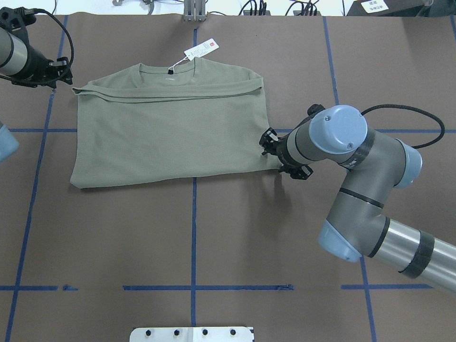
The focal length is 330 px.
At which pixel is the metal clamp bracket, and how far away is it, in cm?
(150, 3), 119.2 cm
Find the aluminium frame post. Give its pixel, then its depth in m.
(194, 10), 0.991 m
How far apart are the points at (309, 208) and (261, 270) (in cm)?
19.6
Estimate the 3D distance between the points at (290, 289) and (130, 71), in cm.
71.7
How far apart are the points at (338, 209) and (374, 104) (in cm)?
51.2
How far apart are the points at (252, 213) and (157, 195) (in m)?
0.241
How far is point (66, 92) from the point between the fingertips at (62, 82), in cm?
12.7
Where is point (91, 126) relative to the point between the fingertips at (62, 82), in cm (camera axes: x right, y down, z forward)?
4.8, 9.6, 7.2
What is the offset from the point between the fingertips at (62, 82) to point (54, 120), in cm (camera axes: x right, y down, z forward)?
-5.8, 8.0, 8.5
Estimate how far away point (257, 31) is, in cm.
102.4
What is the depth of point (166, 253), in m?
0.785
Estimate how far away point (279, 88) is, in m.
0.949
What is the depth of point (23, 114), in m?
0.911
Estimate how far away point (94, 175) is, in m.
0.826
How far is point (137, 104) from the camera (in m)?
0.917
